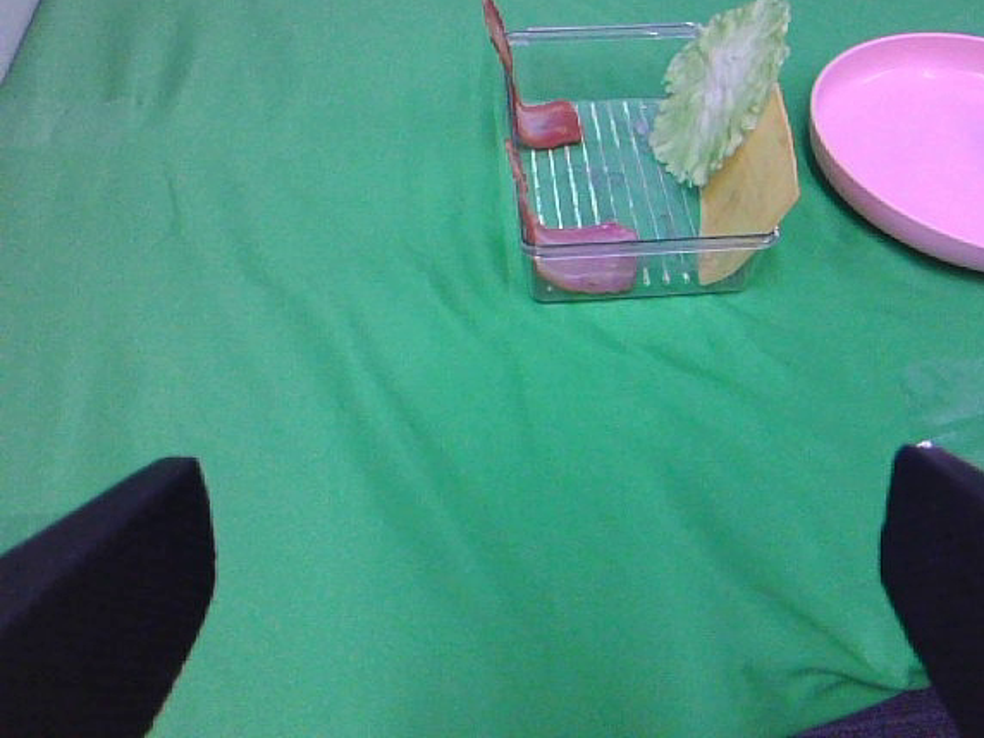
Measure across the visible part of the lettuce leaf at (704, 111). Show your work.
Actual size ≈ 11.2 cm
Opposite edges: (675, 176), (756, 1)
Apparent size = √((756 - 675)² + (176 - 1)²) = 193 px
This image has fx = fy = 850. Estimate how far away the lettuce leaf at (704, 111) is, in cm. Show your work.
Distance = focal length × actual size / apparent size = 850 × 11.2 / 193 = 49.3 cm
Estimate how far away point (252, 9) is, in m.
0.62
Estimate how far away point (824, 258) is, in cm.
48.7
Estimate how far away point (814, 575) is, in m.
0.37
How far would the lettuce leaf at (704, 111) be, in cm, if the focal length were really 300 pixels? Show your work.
Distance = focal length × actual size / apparent size = 300 × 11.2 / 193 = 17.4 cm
